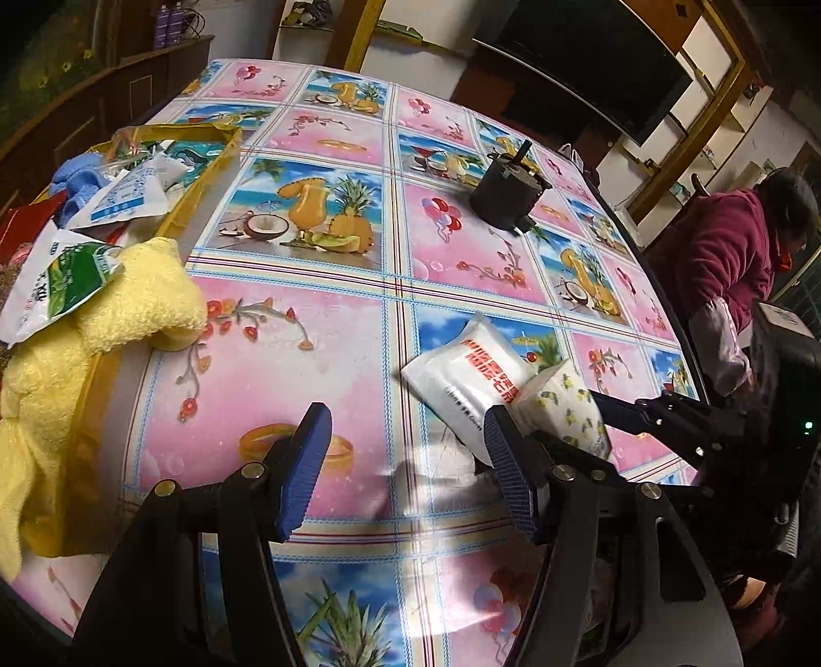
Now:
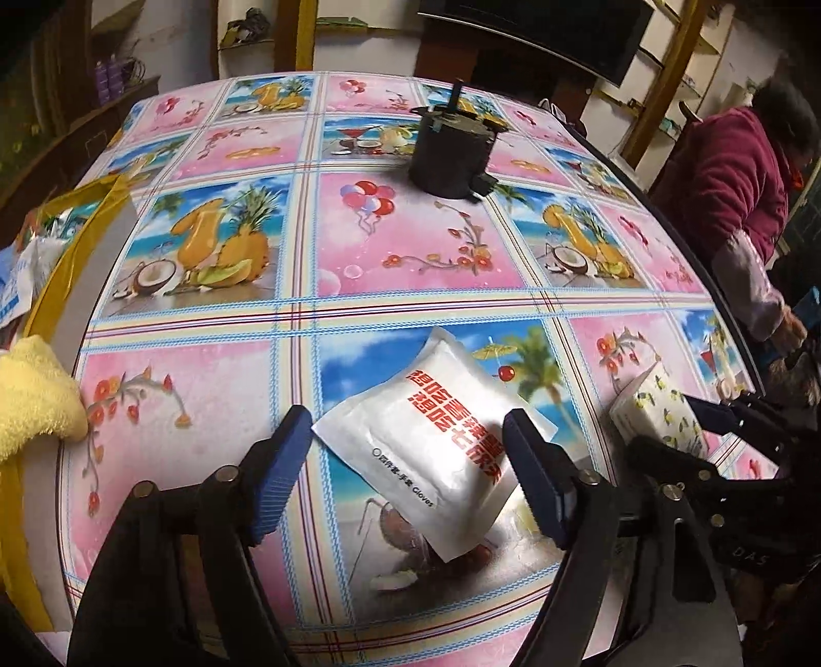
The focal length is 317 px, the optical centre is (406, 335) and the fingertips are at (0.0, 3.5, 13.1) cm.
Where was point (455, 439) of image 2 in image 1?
[495, 385]
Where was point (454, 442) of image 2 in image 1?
[495, 387]
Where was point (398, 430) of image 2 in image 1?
[461, 376]
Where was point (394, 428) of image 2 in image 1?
[458, 374]
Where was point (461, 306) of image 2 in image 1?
[505, 306]
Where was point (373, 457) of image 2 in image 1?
[444, 393]
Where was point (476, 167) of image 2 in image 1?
[524, 210]
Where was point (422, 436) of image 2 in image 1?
[476, 381]
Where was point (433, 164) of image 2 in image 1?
[492, 201]
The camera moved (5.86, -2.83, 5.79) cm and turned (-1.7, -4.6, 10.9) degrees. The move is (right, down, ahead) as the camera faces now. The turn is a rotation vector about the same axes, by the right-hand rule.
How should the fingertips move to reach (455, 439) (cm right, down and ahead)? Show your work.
Same point in image 1: (495, 385)
Lens distortion: too large to triangulate
Depth by eye: about 11.2 cm
Right of the camera: about 1.8 cm
Down from the camera: about 3.9 cm
From the fingertips = (right, down, depth) - fingertips = (1.8, 3.9, 11.2) - (0.0, 3.5, 13.1) = (1.8, 0.4, -1.9) cm
Is that point where the fingertips would close? yes
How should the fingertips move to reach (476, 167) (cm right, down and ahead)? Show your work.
Same point in image 1: (524, 210)
Lens distortion: too large to triangulate
Depth by eye: about 20.2 cm
Right of the camera: about 5.1 cm
Down from the camera: about -12.2 cm
From the fingertips = (right, down, depth) - fingertips = (5.1, -12.2, 20.2) - (0.0, 3.5, 13.1) = (5.1, -15.7, 7.1) cm
Is that point where the fingertips would close? no
